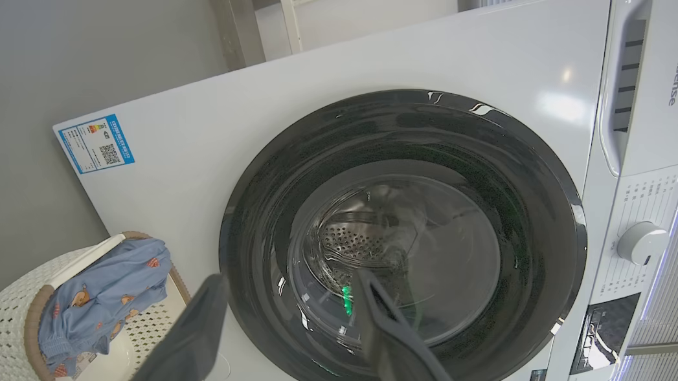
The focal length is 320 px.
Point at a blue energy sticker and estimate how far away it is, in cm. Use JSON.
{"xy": [94, 140], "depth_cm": 43.4}
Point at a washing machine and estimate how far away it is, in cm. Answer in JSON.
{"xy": [451, 153], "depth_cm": 36.1}
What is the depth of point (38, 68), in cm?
45.0
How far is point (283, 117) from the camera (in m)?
0.38
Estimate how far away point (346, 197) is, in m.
0.45
